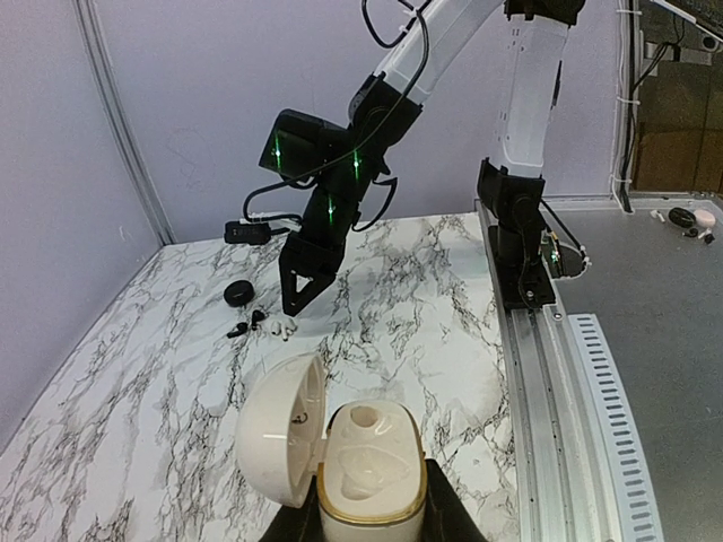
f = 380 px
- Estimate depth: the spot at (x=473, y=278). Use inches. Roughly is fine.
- Approximately 20 in.
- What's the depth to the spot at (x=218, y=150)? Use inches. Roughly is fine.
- Approximately 28 in.
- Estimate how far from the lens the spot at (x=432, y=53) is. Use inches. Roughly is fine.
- Approximately 13 in.
